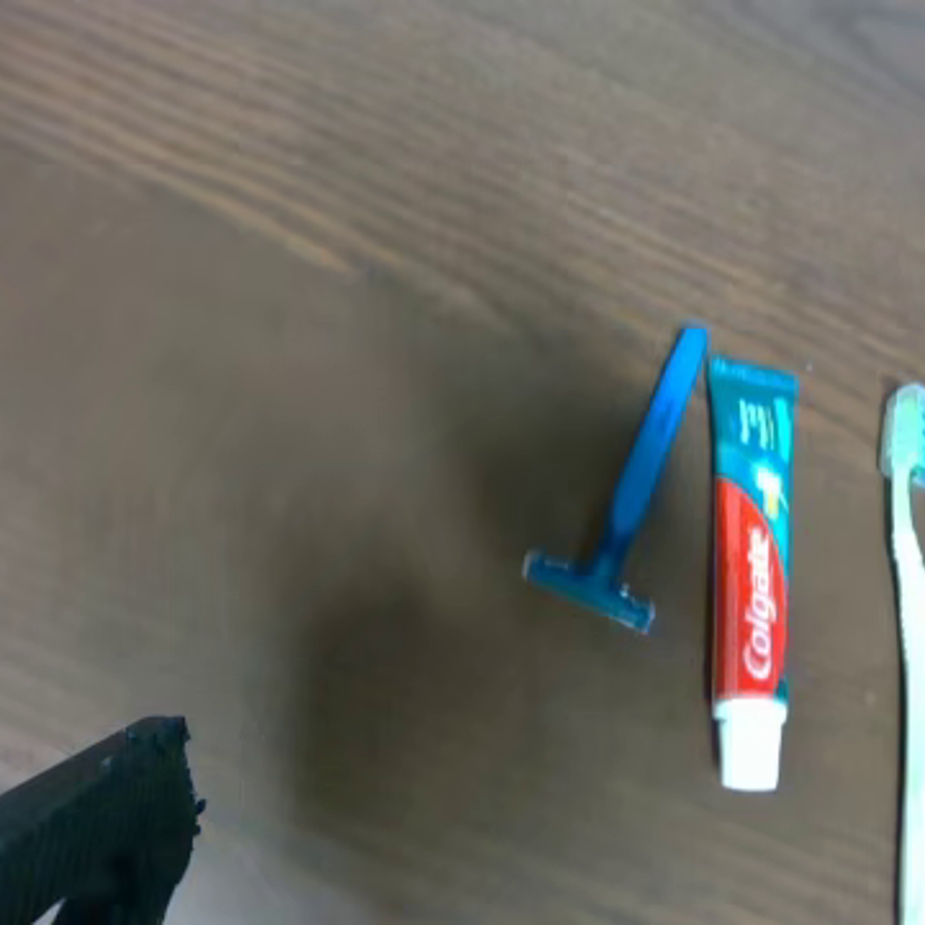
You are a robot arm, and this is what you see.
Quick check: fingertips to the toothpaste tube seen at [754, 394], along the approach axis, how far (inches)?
8.3
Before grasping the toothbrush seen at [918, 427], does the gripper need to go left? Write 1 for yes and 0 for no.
0
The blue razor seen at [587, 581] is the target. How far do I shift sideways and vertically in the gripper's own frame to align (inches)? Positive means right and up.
[0.2, -3.0]
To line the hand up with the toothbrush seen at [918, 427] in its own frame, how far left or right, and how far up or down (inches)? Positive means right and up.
[5.0, -2.0]
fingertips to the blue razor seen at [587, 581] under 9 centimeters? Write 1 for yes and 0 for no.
0
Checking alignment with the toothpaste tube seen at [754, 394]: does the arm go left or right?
right
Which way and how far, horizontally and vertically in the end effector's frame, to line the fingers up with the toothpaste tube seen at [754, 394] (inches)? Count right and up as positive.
[2.6, -1.5]
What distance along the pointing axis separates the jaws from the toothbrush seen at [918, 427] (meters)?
0.209
